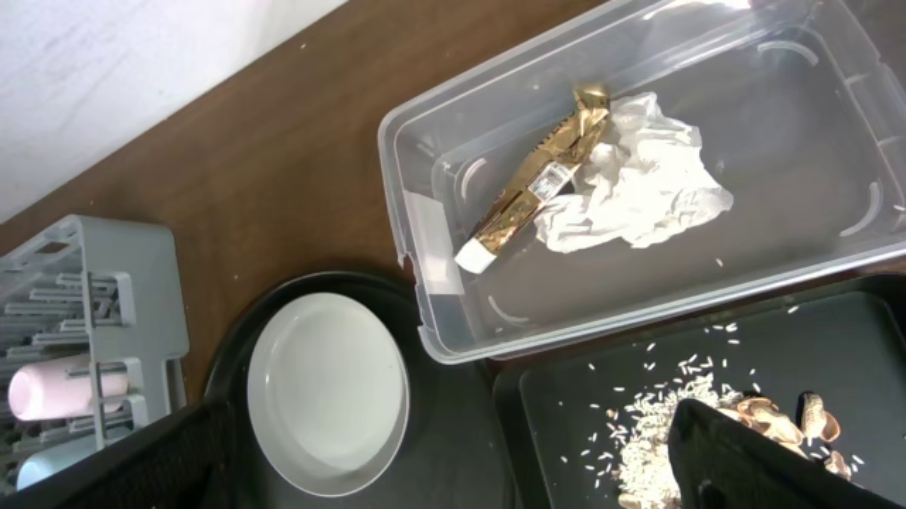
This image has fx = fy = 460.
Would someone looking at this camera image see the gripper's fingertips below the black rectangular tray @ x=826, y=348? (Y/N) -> Y.
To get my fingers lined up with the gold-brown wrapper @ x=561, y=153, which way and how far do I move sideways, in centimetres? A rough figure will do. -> My estimate is 8 cm to the right.
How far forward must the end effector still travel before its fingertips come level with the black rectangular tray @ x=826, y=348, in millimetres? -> Roughly 174 mm.
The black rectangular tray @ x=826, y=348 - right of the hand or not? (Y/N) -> Y.
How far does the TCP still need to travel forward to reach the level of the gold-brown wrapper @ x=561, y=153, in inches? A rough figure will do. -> Something like 11 in.
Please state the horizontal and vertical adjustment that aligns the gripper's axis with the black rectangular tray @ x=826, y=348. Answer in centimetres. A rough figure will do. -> Move the gripper 24 cm to the right and 11 cm down.
